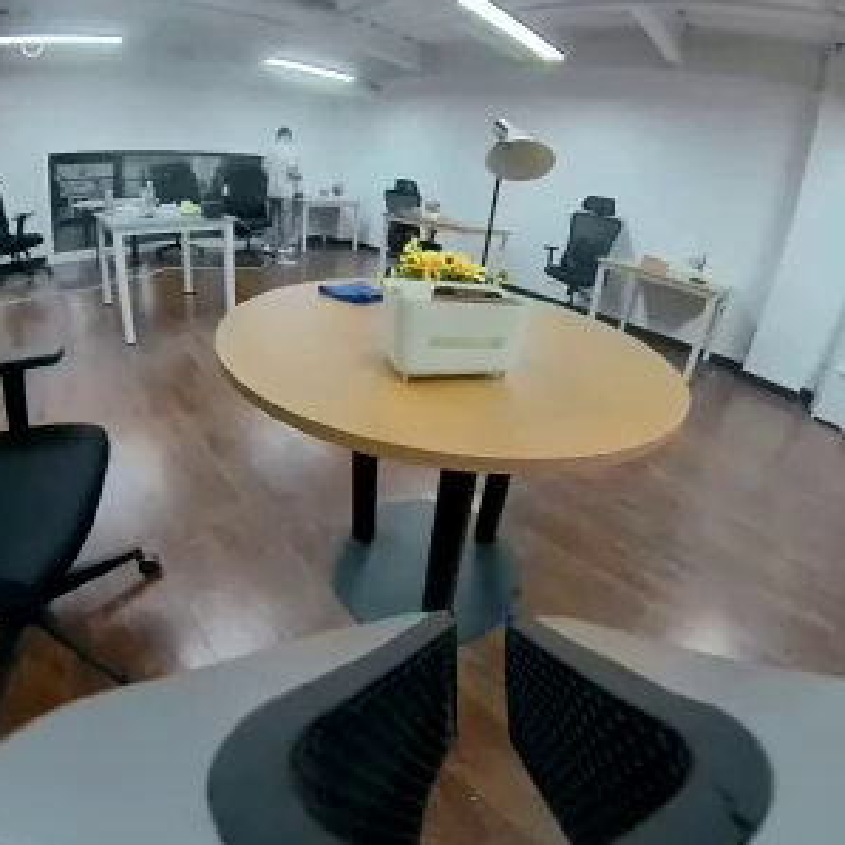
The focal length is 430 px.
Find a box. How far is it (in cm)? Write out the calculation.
Pixel: (452, 330)
Opposite edges: (389, 327), (523, 327)
Span in the image = 523 - 389 = 134 px
Actual span: about 19.7 cm
Depth = focal length * actual span / span in the image = 430 * 19.7 / 134 = 63.2 cm
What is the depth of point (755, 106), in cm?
279.8
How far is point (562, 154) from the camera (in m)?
3.909
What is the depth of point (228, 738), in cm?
5.0
